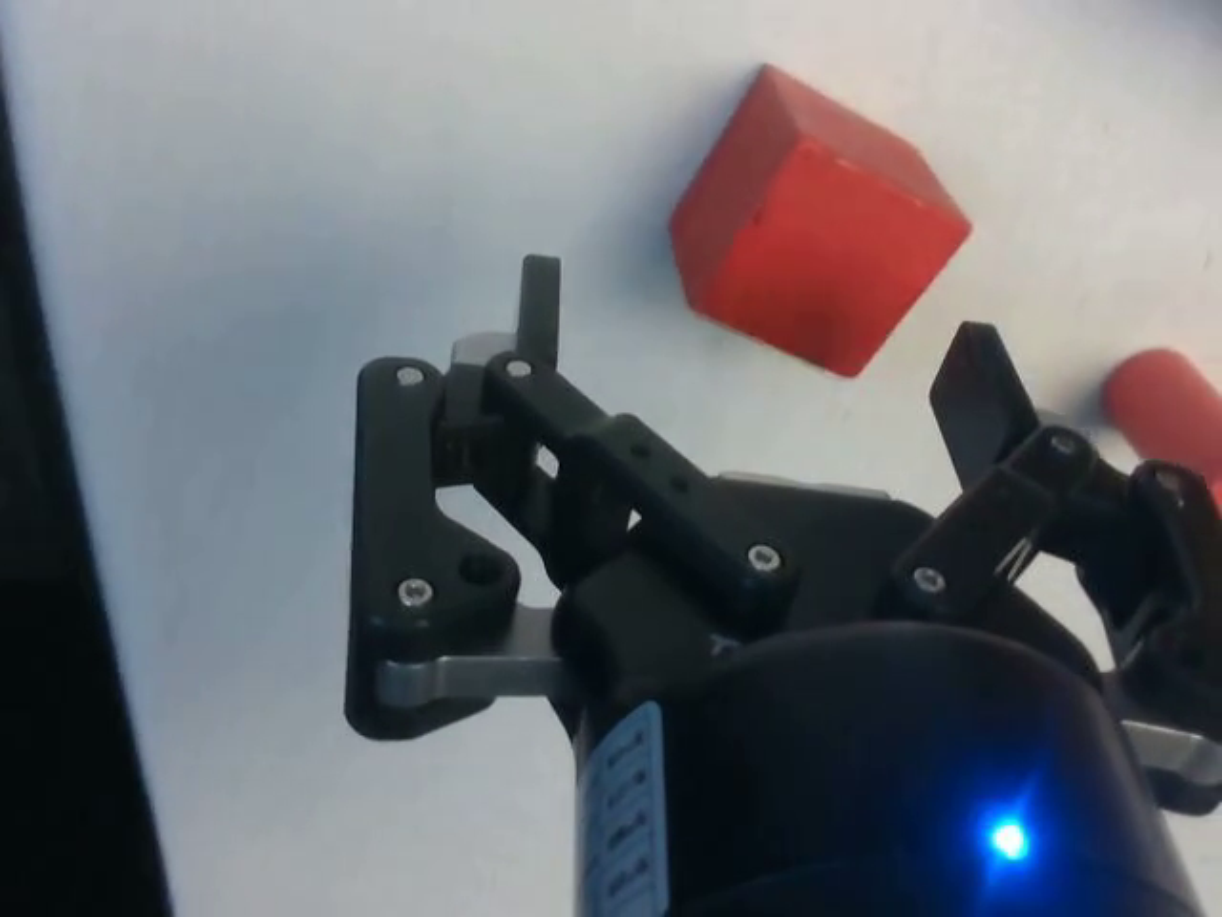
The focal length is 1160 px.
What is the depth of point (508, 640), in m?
0.148
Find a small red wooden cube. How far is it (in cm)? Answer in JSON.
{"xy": [818, 216], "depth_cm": 26.5}
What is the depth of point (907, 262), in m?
0.273
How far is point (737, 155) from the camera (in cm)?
28.7
